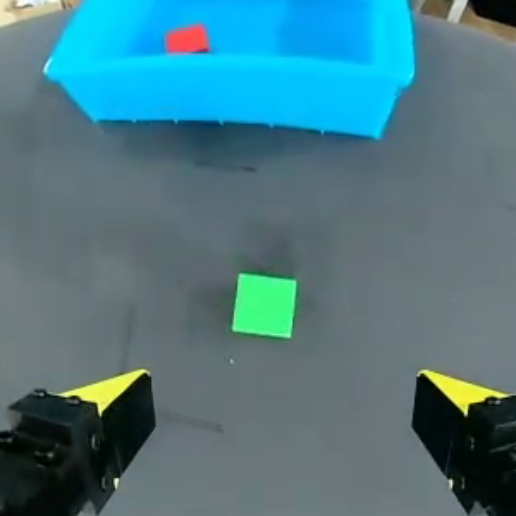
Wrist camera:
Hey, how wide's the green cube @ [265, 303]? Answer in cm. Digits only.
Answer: 3.0
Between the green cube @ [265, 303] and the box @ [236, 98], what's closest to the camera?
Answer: green cube
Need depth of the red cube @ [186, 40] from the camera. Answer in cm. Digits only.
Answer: 21.7
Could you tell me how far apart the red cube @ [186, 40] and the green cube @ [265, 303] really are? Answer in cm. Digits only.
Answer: 19.0
